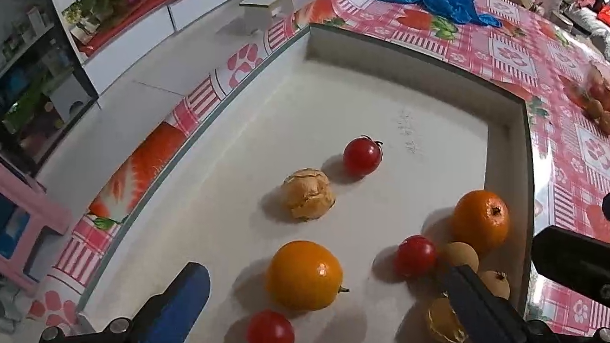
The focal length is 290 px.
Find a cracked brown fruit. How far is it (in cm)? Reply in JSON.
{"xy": [309, 194], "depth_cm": 15.4}
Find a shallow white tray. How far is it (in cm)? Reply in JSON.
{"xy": [417, 61], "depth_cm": 22.5}
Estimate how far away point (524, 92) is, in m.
0.264
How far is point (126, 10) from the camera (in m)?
0.987
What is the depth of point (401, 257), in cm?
14.4
